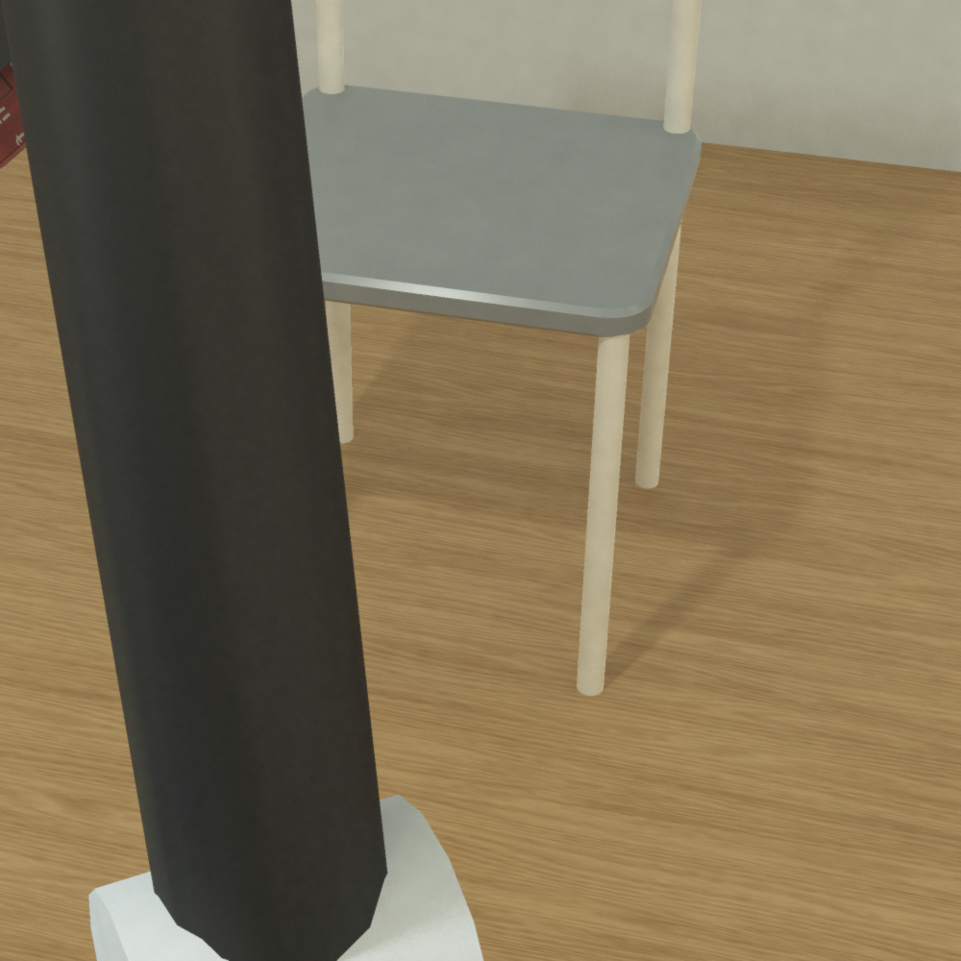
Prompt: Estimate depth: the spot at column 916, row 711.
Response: About 1.97 metres

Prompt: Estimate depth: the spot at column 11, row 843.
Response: About 1.79 metres

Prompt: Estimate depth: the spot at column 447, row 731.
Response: About 1.93 metres

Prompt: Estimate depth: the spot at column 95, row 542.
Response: About 0.55 metres

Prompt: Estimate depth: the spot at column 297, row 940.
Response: About 0.58 metres

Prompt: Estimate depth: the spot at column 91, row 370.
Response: About 0.52 metres

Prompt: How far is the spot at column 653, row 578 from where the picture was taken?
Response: About 2.14 metres

